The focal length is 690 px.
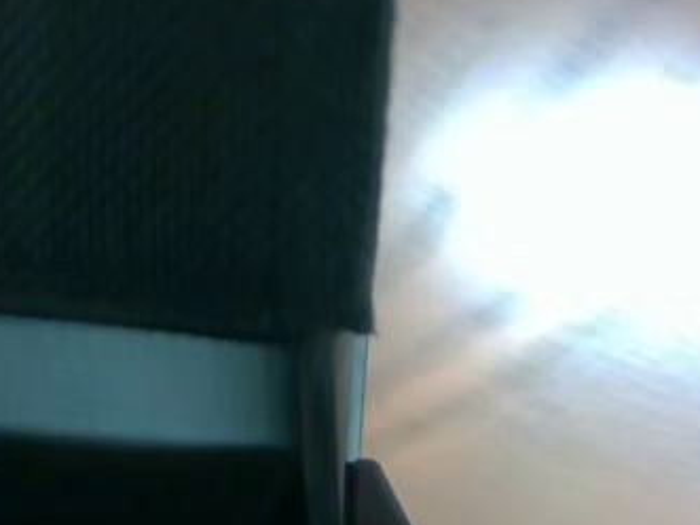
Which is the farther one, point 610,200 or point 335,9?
point 610,200

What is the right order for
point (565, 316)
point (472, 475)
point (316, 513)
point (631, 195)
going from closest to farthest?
point (316, 513), point (631, 195), point (565, 316), point (472, 475)

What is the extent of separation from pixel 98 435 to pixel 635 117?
13.2cm

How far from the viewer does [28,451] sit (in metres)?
0.16

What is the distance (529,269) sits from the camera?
13.8 cm

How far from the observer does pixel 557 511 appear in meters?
0.19

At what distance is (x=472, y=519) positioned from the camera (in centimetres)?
19.9

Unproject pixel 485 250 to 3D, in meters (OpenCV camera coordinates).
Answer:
(0.026, -0.002, 0.136)

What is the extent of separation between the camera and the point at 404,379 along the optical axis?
16.2cm

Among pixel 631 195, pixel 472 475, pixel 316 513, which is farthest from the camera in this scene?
pixel 472 475

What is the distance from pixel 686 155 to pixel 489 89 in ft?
0.12

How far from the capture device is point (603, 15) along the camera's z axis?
0.346ft

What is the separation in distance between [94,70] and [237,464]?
101mm

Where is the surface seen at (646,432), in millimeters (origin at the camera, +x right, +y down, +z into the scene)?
(72, 41, 169)

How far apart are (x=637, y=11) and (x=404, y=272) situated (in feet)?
0.20

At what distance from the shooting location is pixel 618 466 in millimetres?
178

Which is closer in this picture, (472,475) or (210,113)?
(210,113)

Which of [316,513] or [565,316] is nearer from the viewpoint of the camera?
[316,513]

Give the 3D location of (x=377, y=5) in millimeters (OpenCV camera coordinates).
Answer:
(4, -39, 104)

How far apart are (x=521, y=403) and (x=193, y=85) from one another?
10.7 centimetres

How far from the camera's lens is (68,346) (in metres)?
0.14

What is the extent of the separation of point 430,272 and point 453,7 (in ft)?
0.18

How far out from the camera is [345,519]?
0.251ft
